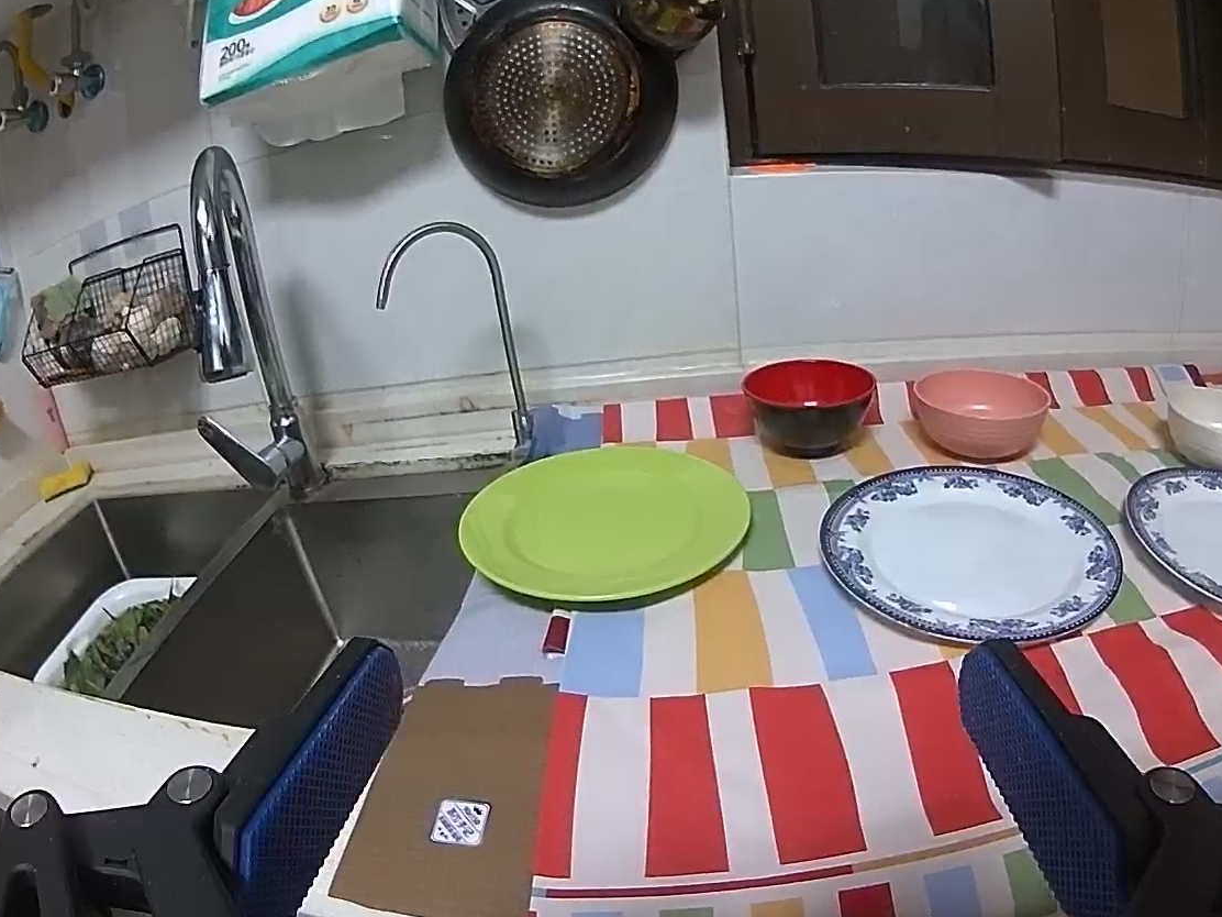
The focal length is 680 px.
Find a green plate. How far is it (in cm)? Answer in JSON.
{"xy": [599, 525], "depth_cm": 48.1}
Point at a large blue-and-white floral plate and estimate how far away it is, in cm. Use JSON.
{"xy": [959, 554], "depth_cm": 41.7}
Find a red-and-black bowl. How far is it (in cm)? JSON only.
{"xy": [795, 420], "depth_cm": 52.5}
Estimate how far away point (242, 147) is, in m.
0.558
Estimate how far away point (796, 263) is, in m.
0.630
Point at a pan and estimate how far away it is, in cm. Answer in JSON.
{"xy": [556, 112], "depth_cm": 52.7}
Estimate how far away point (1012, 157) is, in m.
0.555
